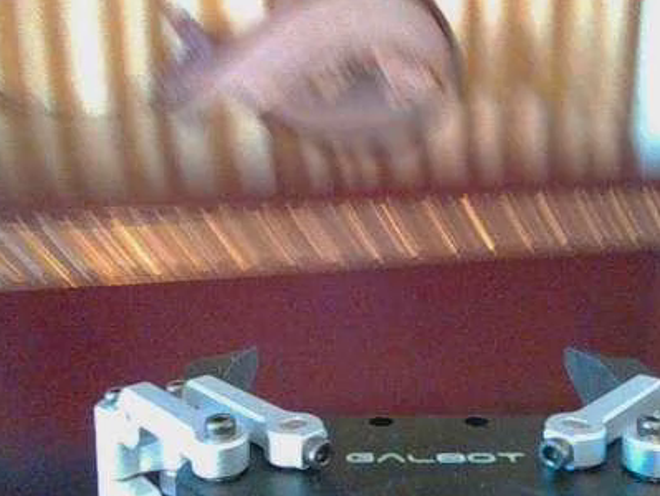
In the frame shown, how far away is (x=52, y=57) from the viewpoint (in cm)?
226.8

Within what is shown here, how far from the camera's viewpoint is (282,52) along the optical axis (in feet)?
5.775

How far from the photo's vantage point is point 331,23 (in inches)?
68.75

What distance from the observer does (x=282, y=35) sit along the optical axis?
1.759 m

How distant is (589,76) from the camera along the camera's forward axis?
236.4 cm

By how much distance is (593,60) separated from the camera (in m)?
2.343

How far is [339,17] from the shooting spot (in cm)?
174.4

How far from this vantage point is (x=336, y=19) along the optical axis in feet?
5.722
